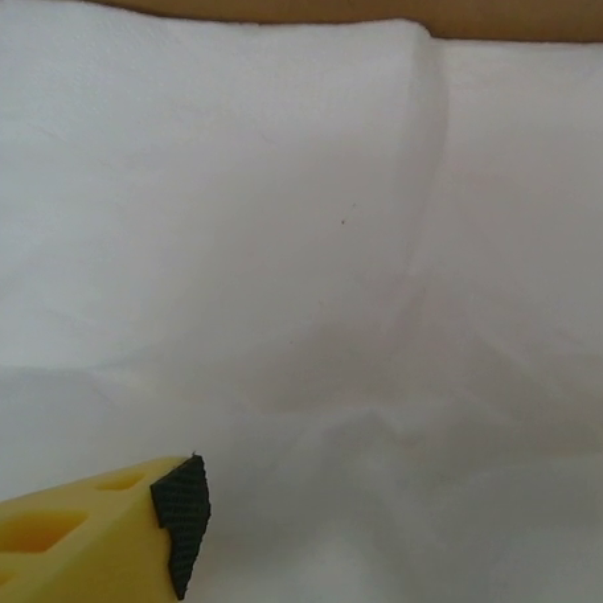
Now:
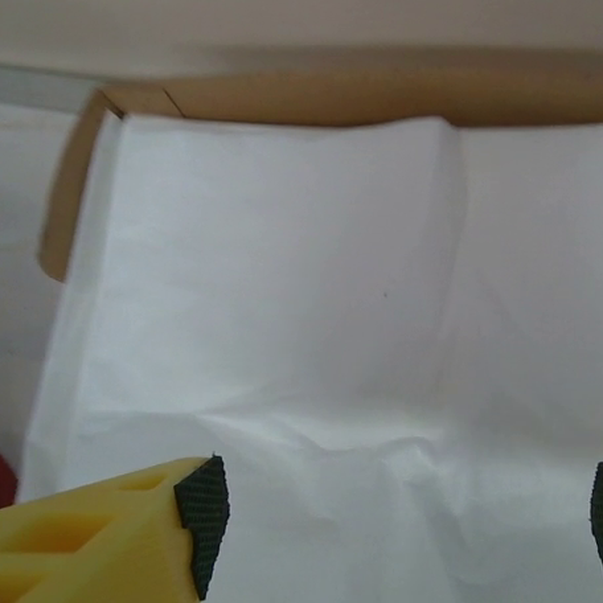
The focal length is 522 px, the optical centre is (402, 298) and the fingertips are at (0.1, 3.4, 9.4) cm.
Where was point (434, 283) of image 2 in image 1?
[406, 218]
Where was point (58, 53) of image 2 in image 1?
out of view
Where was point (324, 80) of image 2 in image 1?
out of view
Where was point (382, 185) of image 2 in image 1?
[344, 99]
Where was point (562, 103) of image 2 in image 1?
[559, 17]
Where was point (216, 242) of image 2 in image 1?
[125, 156]
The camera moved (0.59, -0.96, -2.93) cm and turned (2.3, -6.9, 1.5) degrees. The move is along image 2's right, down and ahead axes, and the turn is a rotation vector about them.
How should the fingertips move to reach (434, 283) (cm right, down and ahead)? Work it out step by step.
Same point in image 1: (406, 218)
Lens distortion: small
With the camera's turn undone = (406, 218) rotated by (-2.3, 6.9, -1.5) degrees = (467, 238)
Shift in y = 238 - 283 = -45 px
Pixels from centre = 238 - 298 = -60 px
Depth = (focal length * move down - pixels from centre * move ahead) / shift = (522 * (-0.96) - (-60) * (-2.93)) / (-45) = (-501.12 - 175.8) / (-45) = -676.92 / (-45) = 15.0 cm
Right of the camera = (x - centre x) * depth / focal length = (434 - 402) * 15.0 / 522 = 0.9 cm
Down from the camera = (y - centre y) * depth / focal length = (283 - 298) * 15.0 / 522 = -0.4 cm
Offset = (right, down, depth) - fingertips = (0.9, -0.4, 15.0) - (0.1, 3.4, 9.4) = (0.8, -3.8, 5.6) cm
Would the fingertips close on that exact spot? no
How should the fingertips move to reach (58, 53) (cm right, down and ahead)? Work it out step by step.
Same point in image 1: out of view, so can't triangulate
Depth by eye: about 24.3 cm
Right of the camera: about -16.2 cm
Down from the camera: about -11.6 cm
Offset = (right, down, depth) - fingertips = (-16.2, -11.6, 24.3) - (0.1, 3.4, 9.4) = (-16.3, -15.0, 14.9) cm
Would the fingertips close on that exact spot? no
